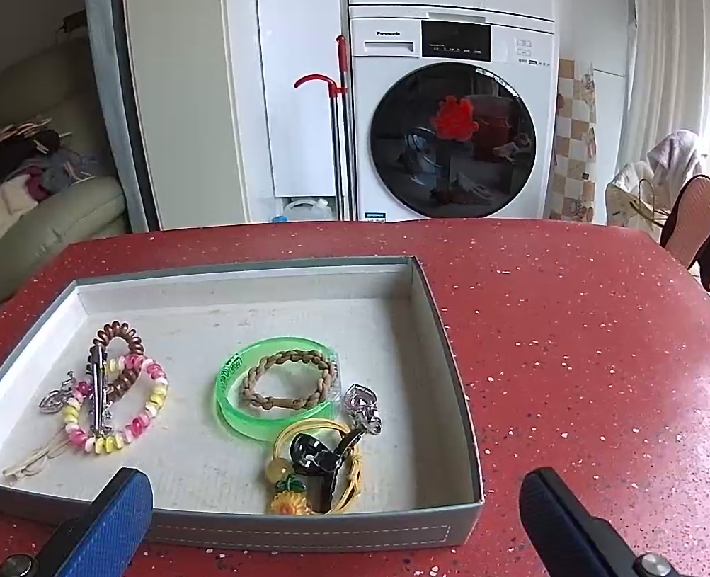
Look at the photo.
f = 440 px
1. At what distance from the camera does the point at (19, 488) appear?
17.6 centimeters
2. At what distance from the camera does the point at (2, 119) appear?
115.8 centimeters
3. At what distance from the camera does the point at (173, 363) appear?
27.2 centimeters
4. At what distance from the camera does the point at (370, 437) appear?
21.9 centimeters
